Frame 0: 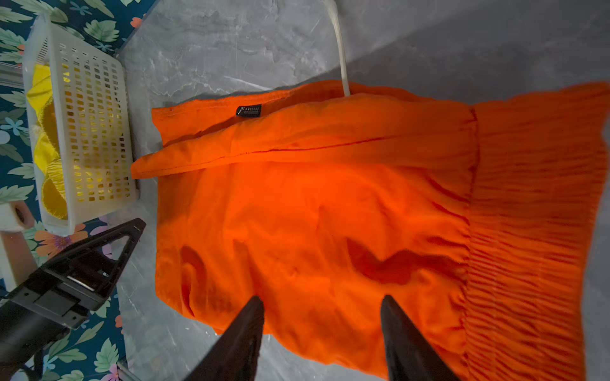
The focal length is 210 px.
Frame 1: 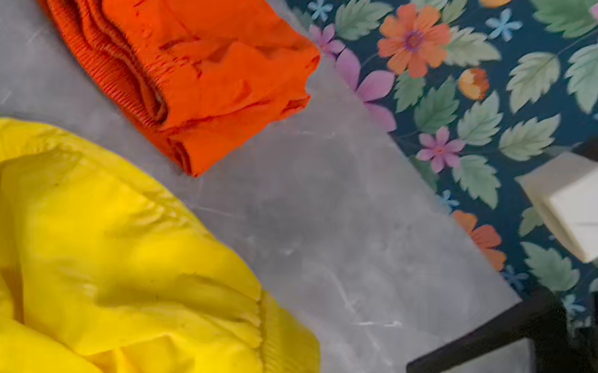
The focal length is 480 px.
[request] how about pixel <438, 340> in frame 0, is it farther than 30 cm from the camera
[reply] No.
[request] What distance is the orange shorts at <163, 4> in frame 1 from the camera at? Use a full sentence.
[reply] By my estimate, the orange shorts at <163, 4> in frame 1 is 45.5 cm from the camera.
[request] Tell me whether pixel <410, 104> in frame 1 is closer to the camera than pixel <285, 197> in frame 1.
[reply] No.
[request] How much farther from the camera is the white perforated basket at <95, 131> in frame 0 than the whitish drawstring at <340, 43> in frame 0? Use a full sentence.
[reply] The depth of the white perforated basket at <95, 131> in frame 0 minus the depth of the whitish drawstring at <340, 43> in frame 0 comes out to 18.8 cm.
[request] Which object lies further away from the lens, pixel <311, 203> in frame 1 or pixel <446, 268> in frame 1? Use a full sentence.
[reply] Of pixel <311, 203> in frame 1 and pixel <446, 268> in frame 1, the one farther from the camera is pixel <446, 268> in frame 1.
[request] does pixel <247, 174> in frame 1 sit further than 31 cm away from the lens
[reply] Yes.
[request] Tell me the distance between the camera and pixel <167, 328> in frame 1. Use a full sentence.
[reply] The distance between the lens and pixel <167, 328> in frame 1 is 22.8 cm.
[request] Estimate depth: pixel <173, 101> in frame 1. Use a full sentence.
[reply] The distance from the camera to pixel <173, 101> in frame 1 is 38.1 cm.
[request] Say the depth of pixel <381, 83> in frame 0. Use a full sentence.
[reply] Looking through the camera, pixel <381, 83> in frame 0 is about 18.1 cm away.
